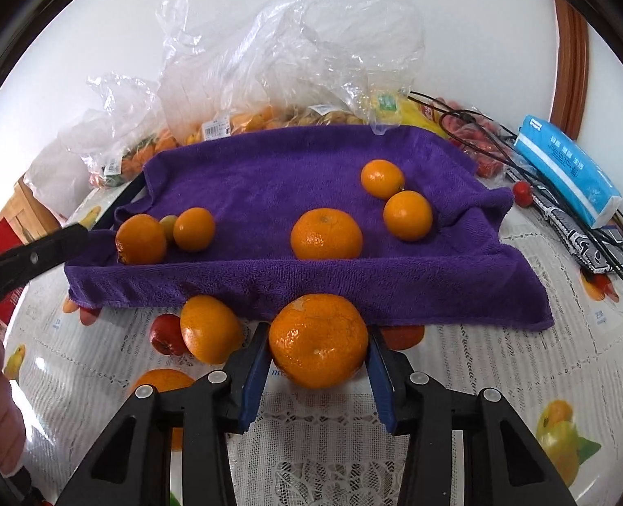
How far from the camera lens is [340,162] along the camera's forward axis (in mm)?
254

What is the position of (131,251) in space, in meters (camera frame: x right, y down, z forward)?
(-0.126, -0.003, 0.144)

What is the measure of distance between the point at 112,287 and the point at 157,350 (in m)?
0.06

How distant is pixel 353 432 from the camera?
0.09 metres

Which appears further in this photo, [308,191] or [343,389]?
[308,191]

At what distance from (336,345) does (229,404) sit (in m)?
0.04

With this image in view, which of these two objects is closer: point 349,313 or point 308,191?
point 349,313

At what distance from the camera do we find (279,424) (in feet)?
0.32

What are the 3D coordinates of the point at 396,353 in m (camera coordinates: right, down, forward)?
(0.033, 0.039, 0.089)

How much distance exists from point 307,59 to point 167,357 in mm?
303

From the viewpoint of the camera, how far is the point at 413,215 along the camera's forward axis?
0.15 metres

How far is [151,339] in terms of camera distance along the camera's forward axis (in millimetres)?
116

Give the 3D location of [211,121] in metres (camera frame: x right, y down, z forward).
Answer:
(-0.150, -0.197, 0.318)

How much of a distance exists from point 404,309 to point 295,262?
0.06 m

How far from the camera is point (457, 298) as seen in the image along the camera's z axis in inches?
4.42

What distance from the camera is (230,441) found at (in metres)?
0.09

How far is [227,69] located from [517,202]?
36.4 centimetres

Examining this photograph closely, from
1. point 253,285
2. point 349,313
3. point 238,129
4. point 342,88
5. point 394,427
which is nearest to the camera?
point 394,427

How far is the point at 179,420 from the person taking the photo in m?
0.06

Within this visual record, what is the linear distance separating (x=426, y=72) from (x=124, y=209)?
0.49m

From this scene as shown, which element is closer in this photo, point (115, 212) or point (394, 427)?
point (394, 427)

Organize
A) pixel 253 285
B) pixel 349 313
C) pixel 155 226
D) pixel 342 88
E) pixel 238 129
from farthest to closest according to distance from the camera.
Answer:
pixel 238 129 → pixel 342 88 → pixel 155 226 → pixel 253 285 → pixel 349 313

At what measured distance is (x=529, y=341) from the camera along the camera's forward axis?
4.11 inches
